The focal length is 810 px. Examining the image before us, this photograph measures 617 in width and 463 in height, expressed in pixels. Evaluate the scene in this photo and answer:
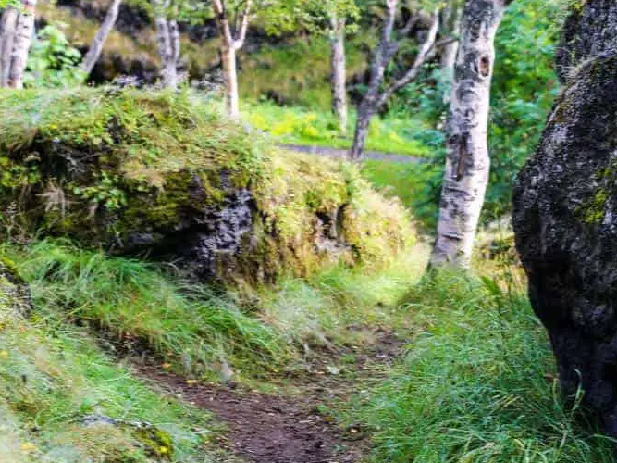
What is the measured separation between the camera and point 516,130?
1346 cm

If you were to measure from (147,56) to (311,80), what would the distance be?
5453mm

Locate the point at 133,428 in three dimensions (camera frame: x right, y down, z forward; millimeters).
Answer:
(-975, 1099, 4566)

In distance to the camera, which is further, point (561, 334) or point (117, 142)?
point (117, 142)

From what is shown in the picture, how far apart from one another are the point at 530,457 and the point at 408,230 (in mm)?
8028

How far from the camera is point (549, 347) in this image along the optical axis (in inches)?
222

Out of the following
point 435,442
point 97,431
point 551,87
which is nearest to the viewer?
point 97,431

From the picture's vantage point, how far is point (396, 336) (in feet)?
28.2

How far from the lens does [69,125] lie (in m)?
7.81

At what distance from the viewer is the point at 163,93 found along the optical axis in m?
8.58

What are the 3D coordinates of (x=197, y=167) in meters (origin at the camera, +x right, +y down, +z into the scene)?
(-1.09, -0.63, 8.08)

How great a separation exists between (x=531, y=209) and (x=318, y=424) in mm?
2460

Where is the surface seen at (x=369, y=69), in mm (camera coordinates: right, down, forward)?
(2007, -5290, 26497)

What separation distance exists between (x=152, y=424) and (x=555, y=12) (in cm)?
445

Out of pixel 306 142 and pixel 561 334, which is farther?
pixel 306 142

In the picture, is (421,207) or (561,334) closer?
(561,334)

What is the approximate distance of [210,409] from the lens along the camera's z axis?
622cm

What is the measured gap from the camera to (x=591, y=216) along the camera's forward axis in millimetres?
4518

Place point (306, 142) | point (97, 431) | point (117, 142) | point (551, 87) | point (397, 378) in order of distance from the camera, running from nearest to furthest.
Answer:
1. point (97, 431)
2. point (397, 378)
3. point (117, 142)
4. point (551, 87)
5. point (306, 142)

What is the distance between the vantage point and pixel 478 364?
228 inches

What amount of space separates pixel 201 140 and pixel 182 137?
0.62ft

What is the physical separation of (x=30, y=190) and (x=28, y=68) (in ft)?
34.1

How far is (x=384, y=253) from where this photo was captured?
11.0 m
